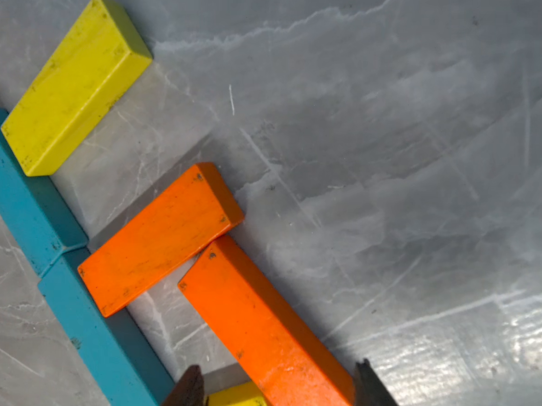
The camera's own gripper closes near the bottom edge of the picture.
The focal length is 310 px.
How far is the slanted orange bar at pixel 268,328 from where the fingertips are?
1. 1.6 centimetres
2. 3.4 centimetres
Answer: 2. 3.4 centimetres
